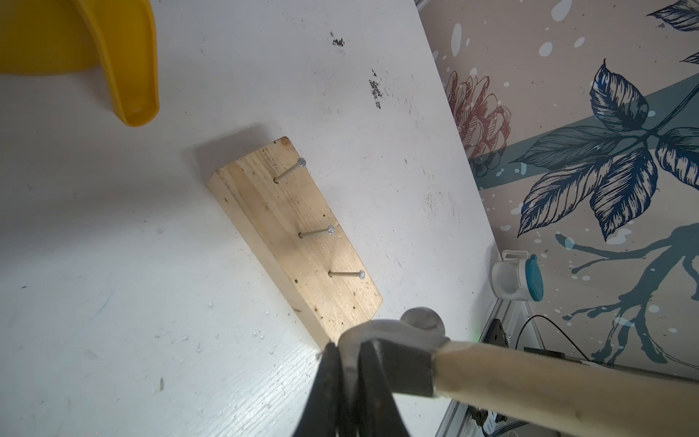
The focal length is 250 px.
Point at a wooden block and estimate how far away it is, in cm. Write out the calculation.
Pixel: (270, 210)
Edge pixels: (263, 265), (334, 217)
Apparent size = √((334 - 263)² + (265 - 217)²) = 86 px
Real size ≈ 8.3 cm
Depth = focal length × real size / apparent size = 250 × 8.3 / 86 = 24.1 cm
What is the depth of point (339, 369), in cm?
8.2
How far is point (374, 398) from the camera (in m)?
0.067
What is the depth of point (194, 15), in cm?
24.8
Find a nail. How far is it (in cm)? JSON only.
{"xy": [331, 229], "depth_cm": 21.6}
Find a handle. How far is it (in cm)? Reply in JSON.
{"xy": [520, 254], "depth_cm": 58.7}
